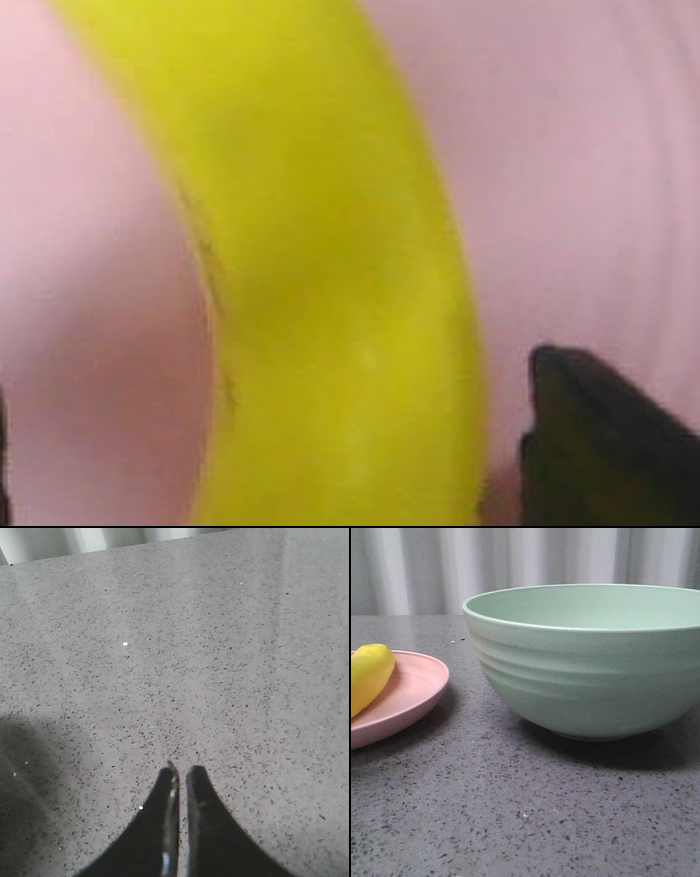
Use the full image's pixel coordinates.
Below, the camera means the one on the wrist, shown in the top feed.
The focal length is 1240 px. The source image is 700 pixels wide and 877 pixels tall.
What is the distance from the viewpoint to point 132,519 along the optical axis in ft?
0.64

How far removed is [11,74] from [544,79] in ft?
0.30

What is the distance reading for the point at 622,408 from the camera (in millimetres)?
104

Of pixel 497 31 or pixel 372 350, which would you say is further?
pixel 497 31

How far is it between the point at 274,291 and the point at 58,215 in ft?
0.19

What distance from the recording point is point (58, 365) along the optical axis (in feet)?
0.65

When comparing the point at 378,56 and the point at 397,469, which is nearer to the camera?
the point at 397,469

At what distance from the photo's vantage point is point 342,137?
167 mm

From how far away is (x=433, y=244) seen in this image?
16.8 cm

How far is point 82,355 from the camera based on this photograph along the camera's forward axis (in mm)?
200

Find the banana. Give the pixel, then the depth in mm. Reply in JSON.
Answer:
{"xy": [231, 175], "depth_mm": 167}

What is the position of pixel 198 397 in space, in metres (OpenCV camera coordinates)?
(-0.024, 0.021, 0.200)

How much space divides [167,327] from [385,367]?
0.178 feet

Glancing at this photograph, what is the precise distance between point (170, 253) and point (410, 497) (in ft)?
0.22

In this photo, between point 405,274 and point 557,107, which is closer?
point 405,274

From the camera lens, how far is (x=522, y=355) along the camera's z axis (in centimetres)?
20.3

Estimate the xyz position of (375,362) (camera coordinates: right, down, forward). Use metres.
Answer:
(0.003, 0.012, 0.160)

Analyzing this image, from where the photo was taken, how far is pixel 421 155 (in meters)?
0.17
